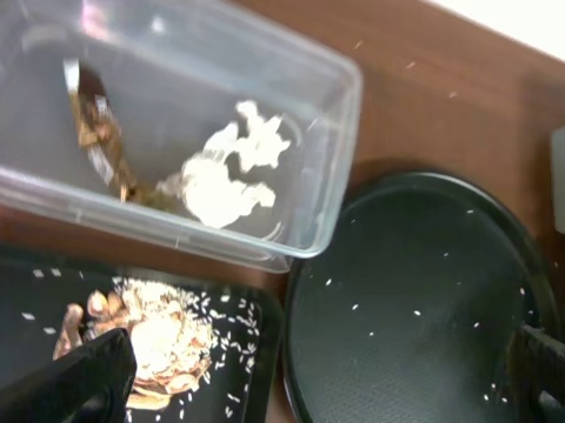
* **the brown wrapper at (99, 129) distance from fingertips:** 0.31 m
